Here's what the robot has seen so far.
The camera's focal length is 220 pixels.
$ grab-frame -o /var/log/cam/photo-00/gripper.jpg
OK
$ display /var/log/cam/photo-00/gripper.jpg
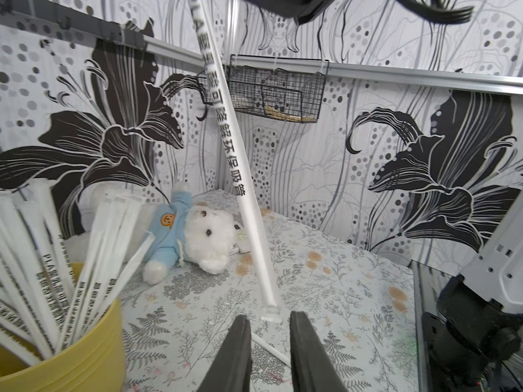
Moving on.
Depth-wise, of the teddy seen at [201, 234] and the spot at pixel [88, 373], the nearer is the spot at pixel [88, 373].
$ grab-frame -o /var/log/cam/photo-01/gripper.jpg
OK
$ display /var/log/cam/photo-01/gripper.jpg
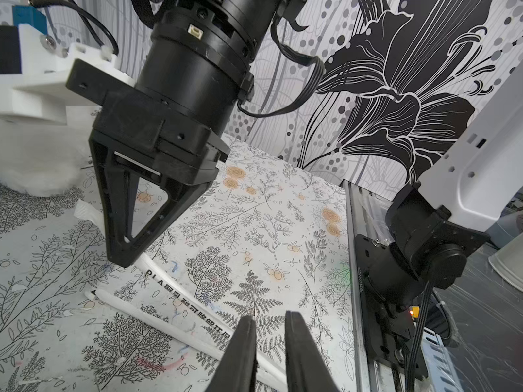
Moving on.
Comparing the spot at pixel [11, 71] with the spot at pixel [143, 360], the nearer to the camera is the spot at pixel [11, 71].
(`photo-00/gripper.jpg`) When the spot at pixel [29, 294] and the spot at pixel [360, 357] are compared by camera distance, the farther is the spot at pixel [360, 357].
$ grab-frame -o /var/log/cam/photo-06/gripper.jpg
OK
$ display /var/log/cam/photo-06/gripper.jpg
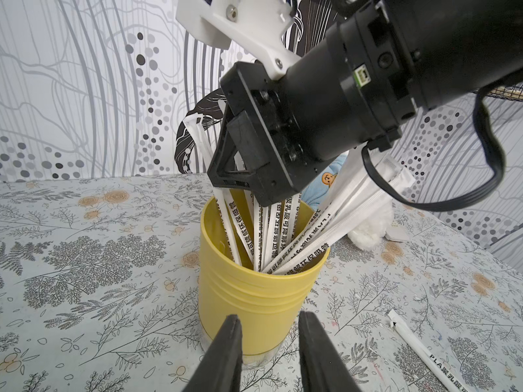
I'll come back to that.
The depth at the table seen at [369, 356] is 276 mm.
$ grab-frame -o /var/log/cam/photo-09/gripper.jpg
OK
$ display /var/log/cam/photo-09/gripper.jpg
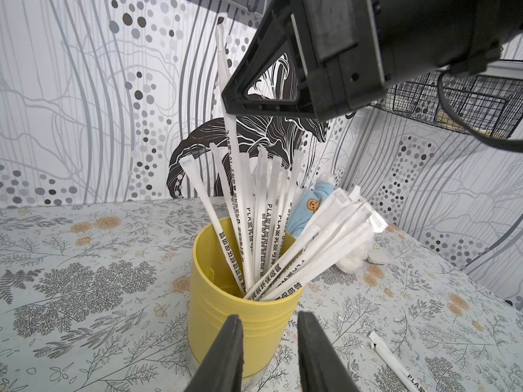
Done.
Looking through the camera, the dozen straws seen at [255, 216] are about 260 mm away.
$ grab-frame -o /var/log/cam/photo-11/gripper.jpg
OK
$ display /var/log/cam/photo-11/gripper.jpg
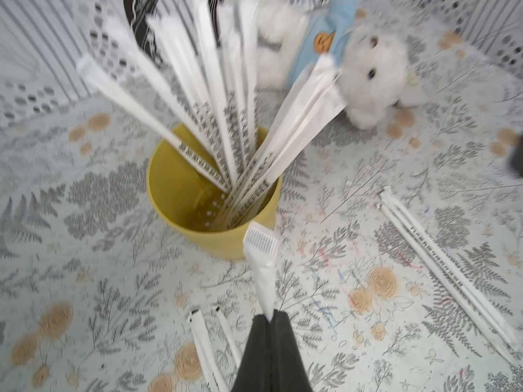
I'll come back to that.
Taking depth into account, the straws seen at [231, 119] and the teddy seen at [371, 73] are 255 mm apart.
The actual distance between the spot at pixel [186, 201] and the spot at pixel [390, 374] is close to 309 mm.
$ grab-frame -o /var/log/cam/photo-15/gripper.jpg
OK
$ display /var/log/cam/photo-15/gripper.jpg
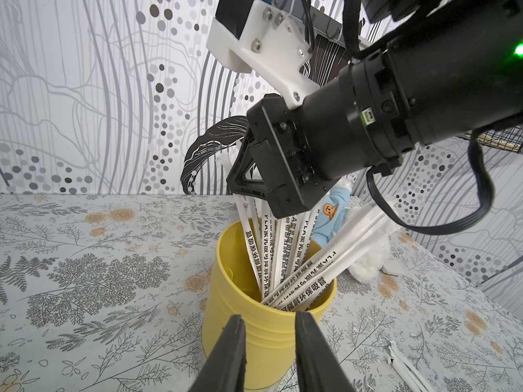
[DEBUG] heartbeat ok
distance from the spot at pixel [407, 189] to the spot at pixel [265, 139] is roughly 799 mm
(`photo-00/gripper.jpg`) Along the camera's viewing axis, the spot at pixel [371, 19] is 569 mm out.
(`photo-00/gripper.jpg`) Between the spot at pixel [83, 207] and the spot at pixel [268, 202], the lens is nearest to the spot at pixel [83, 207].
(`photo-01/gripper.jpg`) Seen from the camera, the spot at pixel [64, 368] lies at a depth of 165 mm.
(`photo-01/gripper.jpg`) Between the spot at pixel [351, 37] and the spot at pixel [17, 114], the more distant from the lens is the spot at pixel [351, 37].
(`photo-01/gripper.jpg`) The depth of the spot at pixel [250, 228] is 340 mm.
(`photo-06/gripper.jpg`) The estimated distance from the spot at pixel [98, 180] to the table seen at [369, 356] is 535 mm.
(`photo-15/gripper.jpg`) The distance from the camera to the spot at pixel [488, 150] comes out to 578 mm.
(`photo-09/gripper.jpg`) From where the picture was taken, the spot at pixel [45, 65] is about 374 mm away.
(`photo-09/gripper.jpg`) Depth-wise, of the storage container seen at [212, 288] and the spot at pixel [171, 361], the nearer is the storage container seen at [212, 288].
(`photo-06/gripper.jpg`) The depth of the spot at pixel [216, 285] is 172 mm.
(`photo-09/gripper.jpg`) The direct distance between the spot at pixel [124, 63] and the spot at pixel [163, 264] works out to 353 mm.
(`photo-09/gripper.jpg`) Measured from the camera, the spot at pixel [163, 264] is 379 mm away.
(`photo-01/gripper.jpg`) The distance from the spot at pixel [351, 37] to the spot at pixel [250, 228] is 419 mm.
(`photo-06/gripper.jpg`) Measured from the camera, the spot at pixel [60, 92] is 394 mm away.
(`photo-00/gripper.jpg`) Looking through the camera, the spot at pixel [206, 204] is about 762 mm away.
